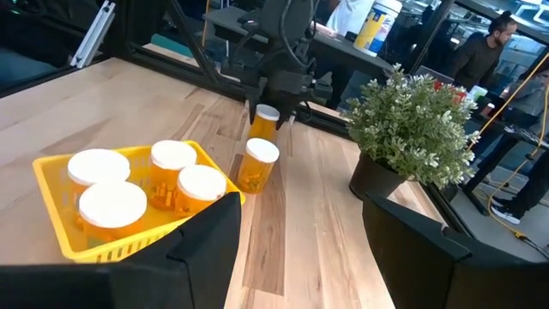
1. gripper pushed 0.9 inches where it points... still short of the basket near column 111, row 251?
Yep
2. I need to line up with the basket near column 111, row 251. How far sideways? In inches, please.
From here, 4.9 inches left.
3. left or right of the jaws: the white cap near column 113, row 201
My answer: left.
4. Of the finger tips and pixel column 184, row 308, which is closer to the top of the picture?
The finger tips are nearer the top of the picture than pixel column 184, row 308.
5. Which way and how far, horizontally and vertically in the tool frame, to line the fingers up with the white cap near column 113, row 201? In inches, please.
You'd move 5.4 inches left and 2.0 inches down.
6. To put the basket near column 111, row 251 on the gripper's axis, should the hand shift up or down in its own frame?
It's down in the gripper's frame.
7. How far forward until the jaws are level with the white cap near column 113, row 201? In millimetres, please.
Approx. 90 millimetres.
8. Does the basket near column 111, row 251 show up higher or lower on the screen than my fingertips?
The basket near column 111, row 251 is lower in the photo.
